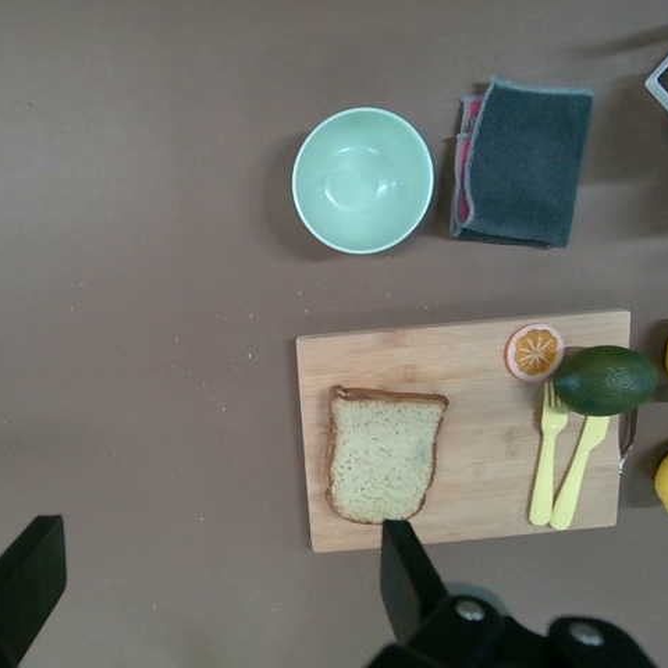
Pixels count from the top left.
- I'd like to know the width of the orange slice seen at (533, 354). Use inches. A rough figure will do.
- 2 inches
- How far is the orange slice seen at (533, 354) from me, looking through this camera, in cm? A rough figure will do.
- 53 centimetres
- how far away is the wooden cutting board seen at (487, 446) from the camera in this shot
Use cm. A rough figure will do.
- 56 centimetres
